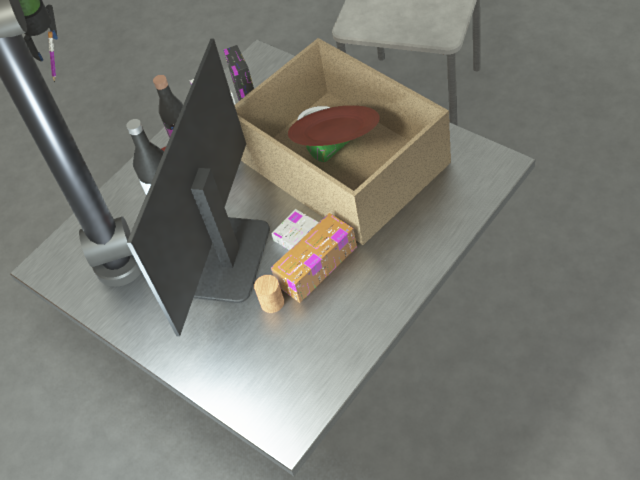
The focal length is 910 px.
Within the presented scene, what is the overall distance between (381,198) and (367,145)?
0.26 metres

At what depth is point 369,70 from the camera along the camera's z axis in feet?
6.81

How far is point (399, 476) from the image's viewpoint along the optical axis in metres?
2.59

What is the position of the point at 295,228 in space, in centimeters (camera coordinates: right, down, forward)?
(-5.4, -2.5, 201.7)

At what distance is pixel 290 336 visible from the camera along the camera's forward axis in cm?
188.8

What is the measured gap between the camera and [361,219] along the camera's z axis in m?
1.94

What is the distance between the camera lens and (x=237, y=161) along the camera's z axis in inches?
80.59

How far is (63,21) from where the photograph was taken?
13.290 ft

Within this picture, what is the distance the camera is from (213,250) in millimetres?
2037

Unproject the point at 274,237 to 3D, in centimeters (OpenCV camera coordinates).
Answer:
(-10.1, -0.6, 202.5)

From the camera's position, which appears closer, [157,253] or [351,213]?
[157,253]

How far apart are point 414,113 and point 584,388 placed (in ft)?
3.60

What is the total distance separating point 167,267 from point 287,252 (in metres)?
0.30

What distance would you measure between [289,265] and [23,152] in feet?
6.74

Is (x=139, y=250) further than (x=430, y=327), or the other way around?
(x=430, y=327)

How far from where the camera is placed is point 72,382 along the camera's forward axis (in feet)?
9.62

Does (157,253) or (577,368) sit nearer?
(157,253)
